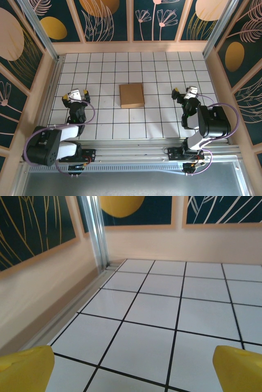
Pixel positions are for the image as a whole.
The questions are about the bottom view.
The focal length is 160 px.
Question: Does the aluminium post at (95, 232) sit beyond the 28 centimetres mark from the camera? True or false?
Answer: true

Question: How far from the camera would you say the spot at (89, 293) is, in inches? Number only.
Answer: 16.7

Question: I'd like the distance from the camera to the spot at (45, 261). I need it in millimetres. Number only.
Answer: 379

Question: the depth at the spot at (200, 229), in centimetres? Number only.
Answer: 44.8

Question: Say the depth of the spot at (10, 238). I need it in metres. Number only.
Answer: 0.299

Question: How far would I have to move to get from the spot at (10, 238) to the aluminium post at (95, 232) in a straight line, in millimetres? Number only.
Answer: 271

